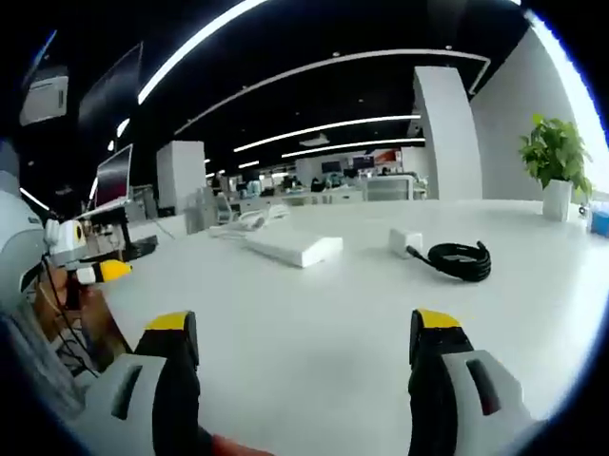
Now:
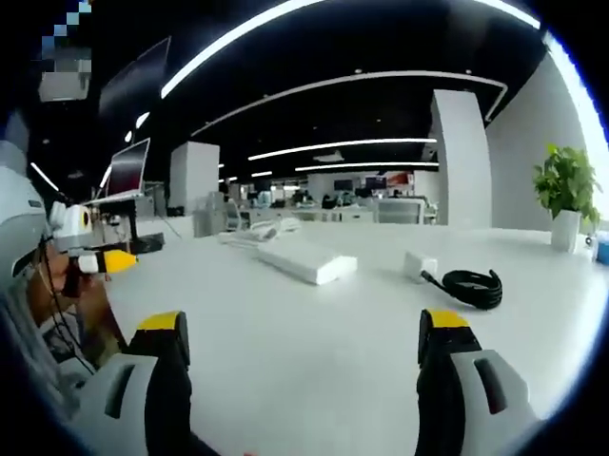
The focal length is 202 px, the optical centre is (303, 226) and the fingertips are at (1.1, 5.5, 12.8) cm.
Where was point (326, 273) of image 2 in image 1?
[311, 255]
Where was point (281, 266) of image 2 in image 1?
[269, 254]
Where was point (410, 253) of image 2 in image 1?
[394, 229]
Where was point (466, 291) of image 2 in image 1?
[453, 264]
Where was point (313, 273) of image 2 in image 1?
[298, 256]
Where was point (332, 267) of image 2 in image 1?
[317, 249]
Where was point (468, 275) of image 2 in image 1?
[454, 247]
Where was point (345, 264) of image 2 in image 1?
[330, 245]
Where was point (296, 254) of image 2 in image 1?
[283, 240]
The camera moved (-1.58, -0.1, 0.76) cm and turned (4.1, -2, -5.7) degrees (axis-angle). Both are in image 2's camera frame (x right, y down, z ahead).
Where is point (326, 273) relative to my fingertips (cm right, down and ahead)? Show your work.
In image 1: (311, 255)
Lens distortion: too large to triangulate
Depth by eye ~ 28.2 cm
Right of the camera ~ 3.3 cm
Down from the camera ~ 6.7 cm
Offset = (right, down, depth) - fingertips = (3.3, 6.7, 28.2) - (1.1, 5.5, 12.8) = (2.2, 1.2, 15.4) cm
Would closing now pinch that exact spot? no
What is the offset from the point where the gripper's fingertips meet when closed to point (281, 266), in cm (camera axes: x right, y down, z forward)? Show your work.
In image 1: (269, 254)
Lens distortion: small
Corrected for the turn = (269, 254) rotated by (-4.1, 2, 5.7) degrees = (272, 265)
Shift in x = 272 - 281 = -9 px, too small to triangulate
Depth by eye ~ 34.8 cm
Right of the camera ~ -3.9 cm
Down from the camera ~ 7.0 cm
Offset = (right, down, depth) - fingertips = (-3.9, 7.0, 34.8) - (1.1, 5.5, 12.8) = (-5.0, 1.5, 22.0) cm
Would closing now pinch that exact spot? no
